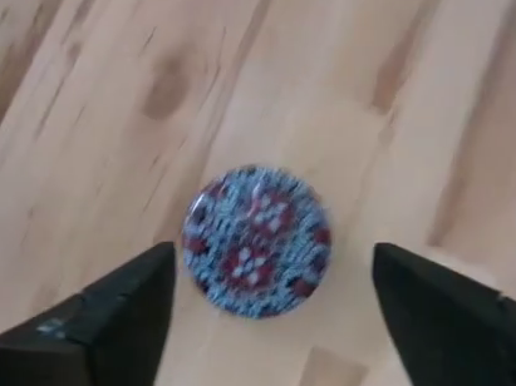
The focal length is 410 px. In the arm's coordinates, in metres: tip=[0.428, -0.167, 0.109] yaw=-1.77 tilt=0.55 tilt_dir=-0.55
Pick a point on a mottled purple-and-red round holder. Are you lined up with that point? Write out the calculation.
Mottled purple-and-red round holder: pixel (256, 241)
Where the gripper would land: (235, 266)
Offset right in the picture ≈ 0.008 m
Offset up in the picture ≈ 0.010 m
Picture right, in the arm's axes = (cos(yaw), sin(yaw)) = (cos(-1.77), sin(-1.77)) = (-0.198, -0.980)
Picture up, in the arm's axes = (-sin(yaw), cos(yaw)) = (0.980, -0.198)
Move = offset right · picture right + offset up · picture up = 0.008 · (-0.198, -0.980) + 0.010 · (0.980, -0.198) = (0.008, -0.010) m
Goal = tip + move = (0.428, -0.167) + (0.008, -0.010) = (0.436, -0.177) m
Length of the move = √(0.008² + (-0.010)²) = 0.013 m
Lined up (within 0.02 m)? 0.013 < 0.02, so yes
